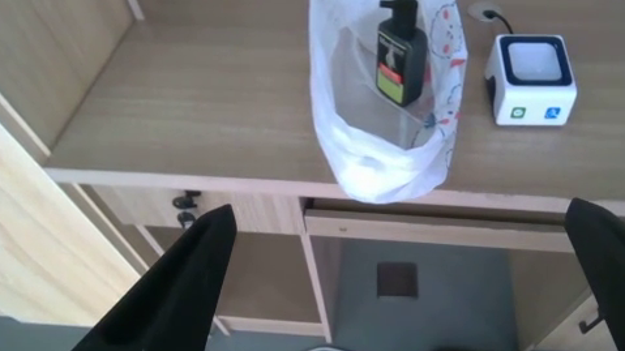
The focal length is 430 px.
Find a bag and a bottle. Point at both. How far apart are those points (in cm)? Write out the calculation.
Bag: at (386, 142), depth ≈ 42.6 cm
Bottle: at (403, 42), depth ≈ 51.0 cm
Difference across the image ≈ 14.1 cm
Depth difference = 51.0 − 42.6 = 8.4 cm
Straight-line distance = √(difference across the image² + depth difference²) = √(14.1² + 8.4²) = 16.4 cm
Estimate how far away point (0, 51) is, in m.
0.468
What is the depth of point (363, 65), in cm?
61.5
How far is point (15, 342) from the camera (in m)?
1.122
